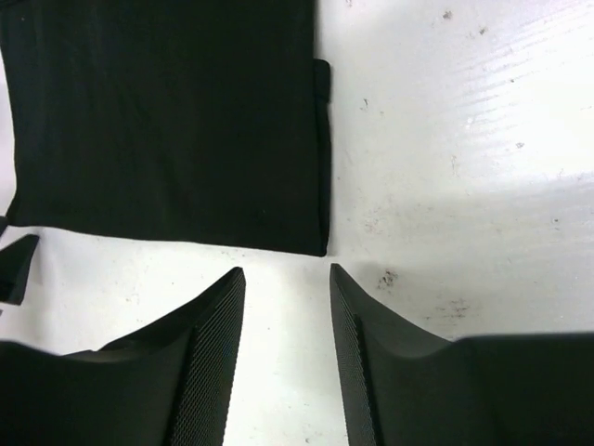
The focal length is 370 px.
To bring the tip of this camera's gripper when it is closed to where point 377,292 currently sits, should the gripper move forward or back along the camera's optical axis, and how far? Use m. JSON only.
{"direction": "forward", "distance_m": 0.022}

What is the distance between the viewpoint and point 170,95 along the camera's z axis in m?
0.238

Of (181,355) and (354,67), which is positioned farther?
(354,67)

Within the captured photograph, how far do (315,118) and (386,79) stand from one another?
0.123ft

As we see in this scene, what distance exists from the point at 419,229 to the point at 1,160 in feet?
1.782

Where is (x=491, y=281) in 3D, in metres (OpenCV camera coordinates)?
(0.075, 0.021, 0.141)

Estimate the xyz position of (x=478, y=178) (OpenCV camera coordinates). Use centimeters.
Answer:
(6.9, -1.8, 13.9)

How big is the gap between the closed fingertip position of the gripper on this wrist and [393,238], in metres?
0.051

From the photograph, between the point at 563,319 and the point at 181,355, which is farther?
the point at 563,319

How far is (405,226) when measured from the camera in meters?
0.159

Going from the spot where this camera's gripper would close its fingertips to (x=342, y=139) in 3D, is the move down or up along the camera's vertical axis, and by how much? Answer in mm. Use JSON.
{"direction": "up", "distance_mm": 60}

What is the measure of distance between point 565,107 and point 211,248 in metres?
0.196

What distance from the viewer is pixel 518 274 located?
0.444 feet

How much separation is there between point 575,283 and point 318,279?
0.355ft

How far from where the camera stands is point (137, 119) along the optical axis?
0.264 m

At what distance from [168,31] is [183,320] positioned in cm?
21.0

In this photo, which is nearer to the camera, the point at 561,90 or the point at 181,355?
the point at 181,355

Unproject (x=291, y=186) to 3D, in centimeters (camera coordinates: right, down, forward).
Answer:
(-0.4, -2.1, 18.8)

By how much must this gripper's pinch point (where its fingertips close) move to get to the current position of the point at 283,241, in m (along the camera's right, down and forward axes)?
(-0.003, -0.011, 0.047)

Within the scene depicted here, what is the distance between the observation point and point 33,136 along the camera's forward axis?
0.382 metres

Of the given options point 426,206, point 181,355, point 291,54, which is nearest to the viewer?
point 181,355

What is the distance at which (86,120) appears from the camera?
0.309 metres

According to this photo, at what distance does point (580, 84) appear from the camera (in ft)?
0.383

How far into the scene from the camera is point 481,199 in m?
0.139

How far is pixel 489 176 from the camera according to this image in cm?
13.6

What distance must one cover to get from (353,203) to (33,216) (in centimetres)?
39.2

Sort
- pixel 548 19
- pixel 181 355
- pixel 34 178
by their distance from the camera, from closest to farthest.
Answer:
pixel 181 355 < pixel 548 19 < pixel 34 178
